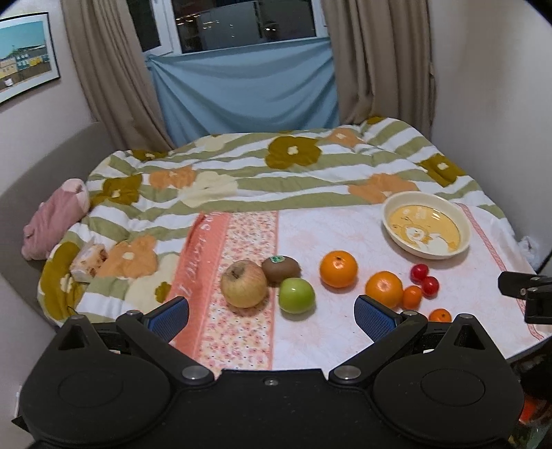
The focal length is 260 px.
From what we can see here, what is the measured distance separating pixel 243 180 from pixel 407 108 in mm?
1157

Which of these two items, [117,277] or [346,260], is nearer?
[346,260]

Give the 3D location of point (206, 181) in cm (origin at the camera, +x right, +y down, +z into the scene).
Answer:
(-28.4, -25.3, 107.1)

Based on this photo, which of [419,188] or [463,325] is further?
[419,188]

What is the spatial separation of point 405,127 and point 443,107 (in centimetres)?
39.0

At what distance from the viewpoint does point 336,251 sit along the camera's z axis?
0.40m

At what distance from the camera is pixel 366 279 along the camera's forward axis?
15.91 inches

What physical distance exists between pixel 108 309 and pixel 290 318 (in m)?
0.59

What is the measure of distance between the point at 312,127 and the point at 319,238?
1327 millimetres

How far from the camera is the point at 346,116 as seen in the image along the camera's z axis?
4.504 feet

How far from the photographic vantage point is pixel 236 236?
53.1 centimetres

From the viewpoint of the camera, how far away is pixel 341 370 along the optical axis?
62 mm

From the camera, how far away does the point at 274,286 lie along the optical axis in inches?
16.63

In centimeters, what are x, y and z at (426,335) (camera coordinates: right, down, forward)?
(6.3, 3.9, 8.7)

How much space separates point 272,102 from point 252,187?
0.83m

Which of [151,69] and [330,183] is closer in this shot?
[330,183]

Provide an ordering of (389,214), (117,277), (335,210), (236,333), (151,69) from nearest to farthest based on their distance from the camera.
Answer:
(236,333) < (389,214) < (335,210) < (117,277) < (151,69)

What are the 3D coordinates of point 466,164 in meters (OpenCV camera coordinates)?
(1.060, -0.412, 1.064)

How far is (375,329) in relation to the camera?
11.6cm

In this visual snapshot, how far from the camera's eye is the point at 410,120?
135.7cm

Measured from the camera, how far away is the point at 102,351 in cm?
6.1

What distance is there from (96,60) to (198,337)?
1676 mm

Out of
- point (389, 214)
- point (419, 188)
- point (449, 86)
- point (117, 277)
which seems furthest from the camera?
point (449, 86)
